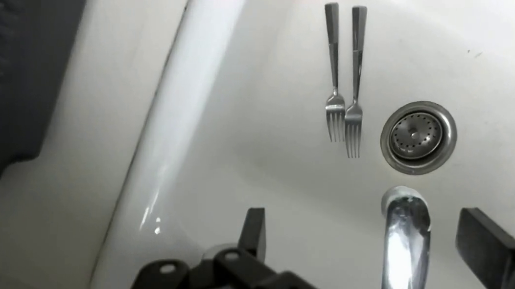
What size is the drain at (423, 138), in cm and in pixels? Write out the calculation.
Physical size ≈ 11.3 cm
Edge pixels: (381, 138), (456, 138)
Size in pixels = 456 − 381 = 75 px
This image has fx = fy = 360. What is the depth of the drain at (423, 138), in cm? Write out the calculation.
Distance from the camera = focal length × physical size ÷ size in pixels = 360 × 11.3 ÷ 75 = 54.2 cm
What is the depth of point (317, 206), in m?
0.57
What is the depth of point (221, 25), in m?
0.32
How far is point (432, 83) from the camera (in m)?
0.52
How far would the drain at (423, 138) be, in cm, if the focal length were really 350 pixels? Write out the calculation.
Distance from the camera = focal length × physical size ÷ size in pixels = 350 × 11.3 ÷ 75 = 52.7 cm
